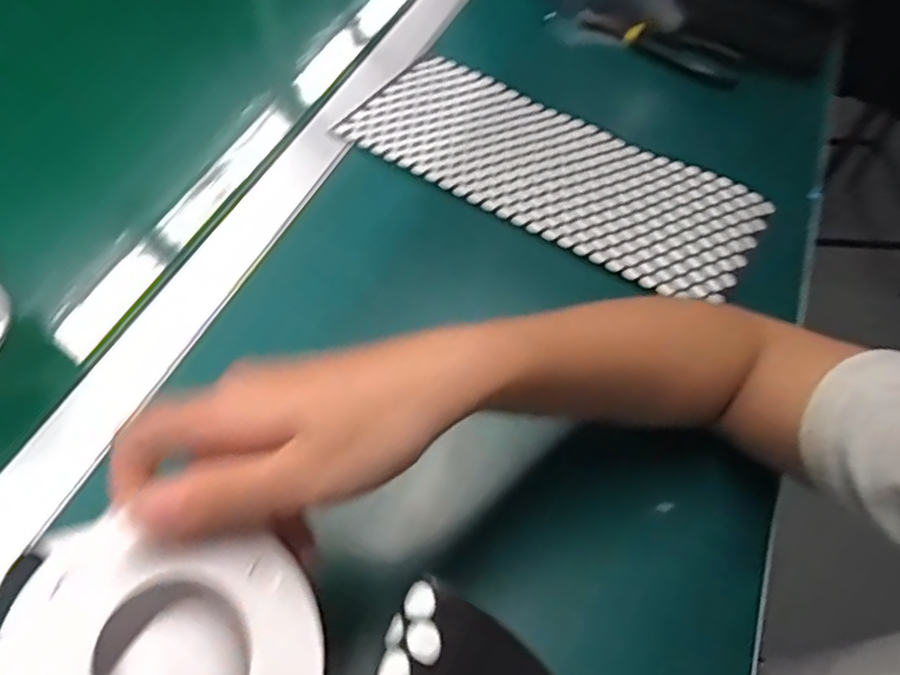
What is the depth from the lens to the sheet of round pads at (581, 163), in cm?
52.2
